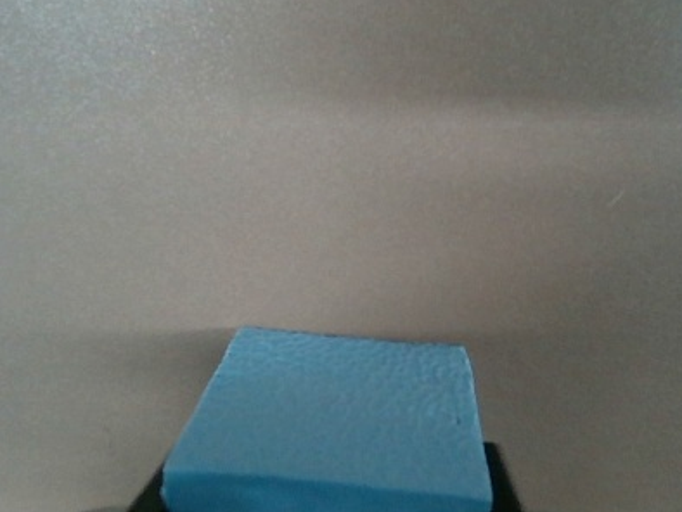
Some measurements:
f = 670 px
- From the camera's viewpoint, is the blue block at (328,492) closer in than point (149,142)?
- Yes.
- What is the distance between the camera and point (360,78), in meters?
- 0.143 meters.
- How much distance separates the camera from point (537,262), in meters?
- 0.154 meters.
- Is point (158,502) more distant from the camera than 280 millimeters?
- No.
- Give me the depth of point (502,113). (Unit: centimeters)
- 14.3 centimeters.
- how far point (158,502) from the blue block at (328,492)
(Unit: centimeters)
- 3.4 centimeters.
